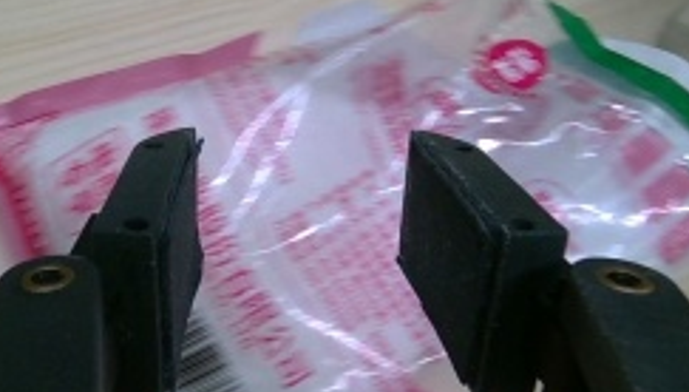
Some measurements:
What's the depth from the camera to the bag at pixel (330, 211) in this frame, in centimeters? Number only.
17.0
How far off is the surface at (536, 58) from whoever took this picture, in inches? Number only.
7.8
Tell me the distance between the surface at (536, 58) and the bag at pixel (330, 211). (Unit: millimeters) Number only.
83
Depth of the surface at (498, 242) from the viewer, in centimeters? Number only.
8.2
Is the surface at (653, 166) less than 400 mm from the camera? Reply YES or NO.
YES.
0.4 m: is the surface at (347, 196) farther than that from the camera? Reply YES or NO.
NO.
